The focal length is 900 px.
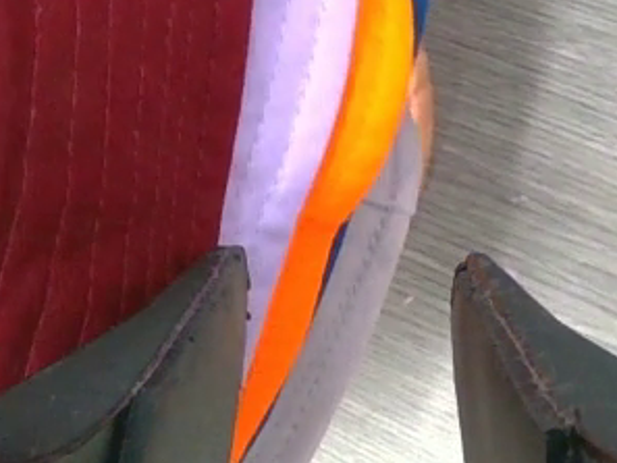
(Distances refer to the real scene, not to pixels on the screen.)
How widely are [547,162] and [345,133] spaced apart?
13.9 centimetres

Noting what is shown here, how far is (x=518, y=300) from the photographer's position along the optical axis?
0.118 m

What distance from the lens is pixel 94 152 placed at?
0.454 ft

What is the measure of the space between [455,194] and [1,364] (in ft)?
0.585

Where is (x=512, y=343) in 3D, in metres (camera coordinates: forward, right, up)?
(0.101, 0.023, -0.012)

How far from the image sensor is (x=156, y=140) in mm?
143

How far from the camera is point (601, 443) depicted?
7.0 cm

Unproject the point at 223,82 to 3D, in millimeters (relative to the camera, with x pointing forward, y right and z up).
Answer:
(147, -14, 25)

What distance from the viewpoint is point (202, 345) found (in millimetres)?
110

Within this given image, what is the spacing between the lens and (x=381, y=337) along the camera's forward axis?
0.294 metres

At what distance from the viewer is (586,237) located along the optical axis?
0.269m

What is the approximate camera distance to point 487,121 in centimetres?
27.8

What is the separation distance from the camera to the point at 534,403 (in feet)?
0.274

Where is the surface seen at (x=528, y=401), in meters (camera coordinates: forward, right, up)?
(0.085, 0.021, -0.016)

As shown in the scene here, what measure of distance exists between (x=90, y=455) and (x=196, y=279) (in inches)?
2.29

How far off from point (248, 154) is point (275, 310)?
26 mm
